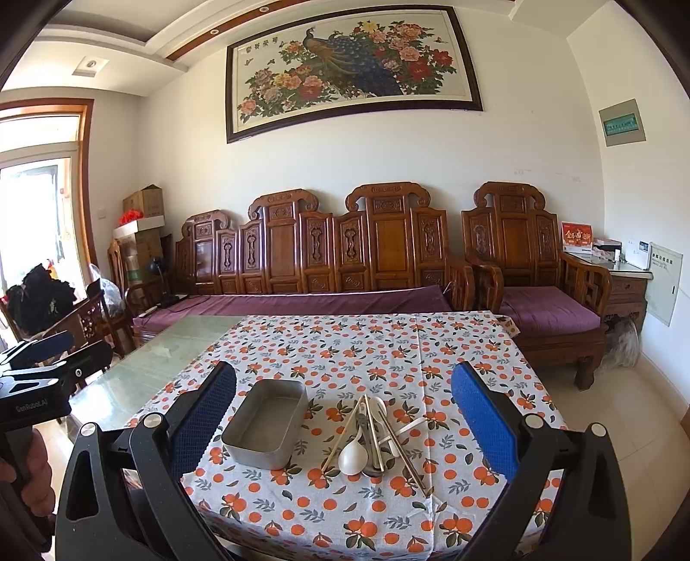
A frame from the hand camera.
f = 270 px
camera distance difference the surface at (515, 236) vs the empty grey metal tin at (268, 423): 881 mm
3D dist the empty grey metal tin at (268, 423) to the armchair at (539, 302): 1316 mm
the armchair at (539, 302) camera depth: 1083 mm
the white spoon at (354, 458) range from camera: 374 mm
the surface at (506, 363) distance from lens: 588 mm
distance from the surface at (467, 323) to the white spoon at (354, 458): 635 mm
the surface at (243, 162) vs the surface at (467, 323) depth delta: 854 mm
